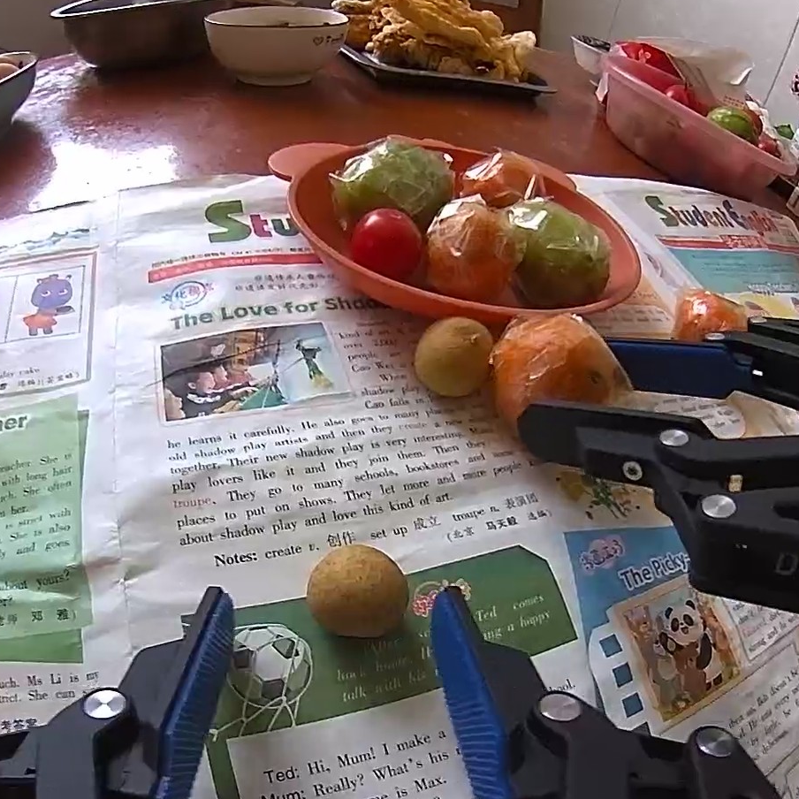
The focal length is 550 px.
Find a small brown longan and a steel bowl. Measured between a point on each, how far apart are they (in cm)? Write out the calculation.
Small brown longan: pixel (356, 593), depth ~ 12.2 cm
Steel bowl: pixel (145, 26), depth ~ 32.3 cm
Offset across the image ~ 43.3 cm
Depth offset = 32.3 - 12.2 = 20.1 cm
Straight-line distance = sqrt(offset across the image**2 + depth offset**2) = sqrt(43.3**2 + 20.1**2) = 47.7 cm
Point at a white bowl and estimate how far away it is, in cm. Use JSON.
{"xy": [263, 42], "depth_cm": 30.0}
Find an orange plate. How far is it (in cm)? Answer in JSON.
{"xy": [308, 166], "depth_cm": 21.1}
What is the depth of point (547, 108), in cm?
39.5
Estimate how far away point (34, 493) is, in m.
0.146
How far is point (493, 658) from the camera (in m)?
0.089
